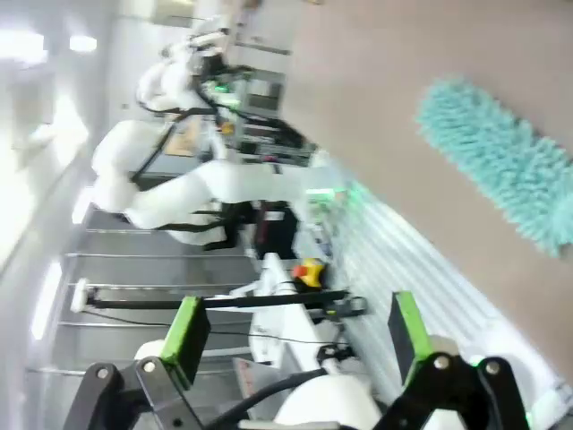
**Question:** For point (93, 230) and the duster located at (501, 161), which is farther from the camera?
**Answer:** Point (93, 230)

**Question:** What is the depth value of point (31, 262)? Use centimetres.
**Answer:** About 252.8 cm

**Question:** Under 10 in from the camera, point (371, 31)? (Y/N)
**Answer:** N

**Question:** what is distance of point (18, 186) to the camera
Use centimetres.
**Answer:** About 214.8 cm

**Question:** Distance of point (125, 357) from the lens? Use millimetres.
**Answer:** About 2634 mm

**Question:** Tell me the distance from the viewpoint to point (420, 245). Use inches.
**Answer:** About 26.8 in

